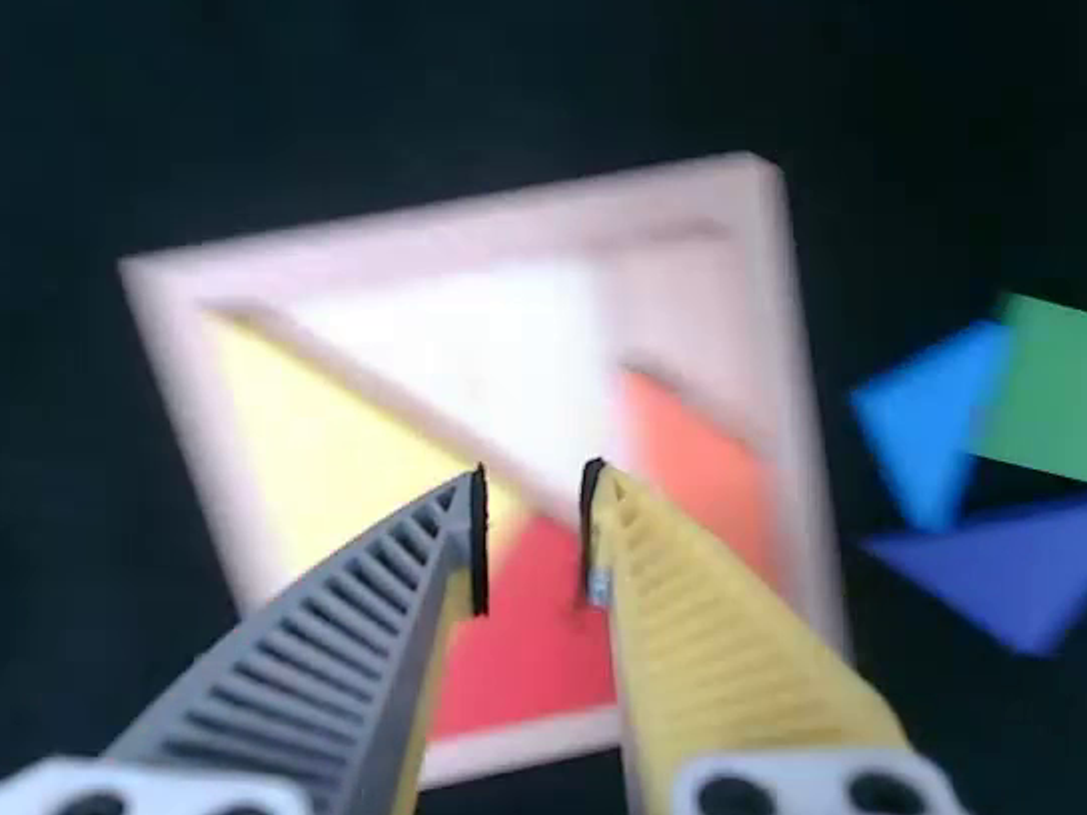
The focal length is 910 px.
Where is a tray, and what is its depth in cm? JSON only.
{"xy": [452, 230], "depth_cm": 17.6}
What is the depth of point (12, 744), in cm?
19.7
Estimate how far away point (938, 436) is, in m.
0.191
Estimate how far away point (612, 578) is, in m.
0.111
